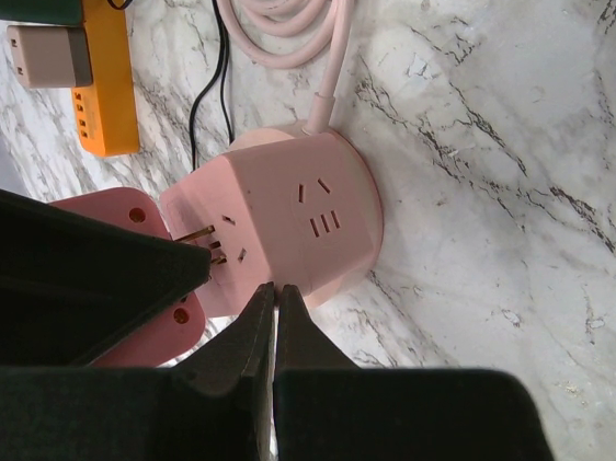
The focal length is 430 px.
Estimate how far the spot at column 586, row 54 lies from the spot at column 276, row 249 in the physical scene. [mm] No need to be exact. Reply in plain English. Roughly 122 millimetres.
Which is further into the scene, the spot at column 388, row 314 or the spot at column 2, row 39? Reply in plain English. The spot at column 2, row 39 is further.
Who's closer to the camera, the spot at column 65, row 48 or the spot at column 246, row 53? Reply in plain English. The spot at column 246, row 53 is in front.
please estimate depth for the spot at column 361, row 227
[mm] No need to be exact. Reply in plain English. Looks like 182 millimetres.
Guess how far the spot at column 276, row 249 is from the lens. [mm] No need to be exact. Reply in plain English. Roughly 151 millimetres from the viewpoint.
